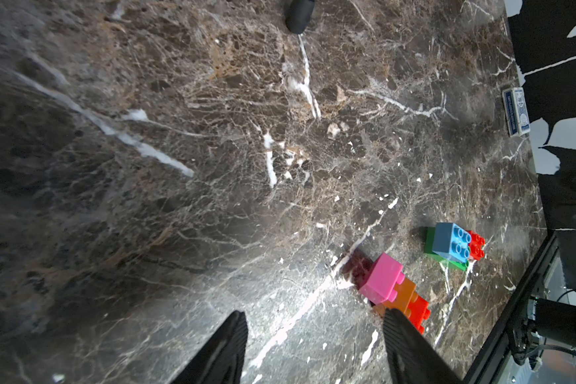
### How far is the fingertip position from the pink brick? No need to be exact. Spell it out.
one hundred nine millimetres

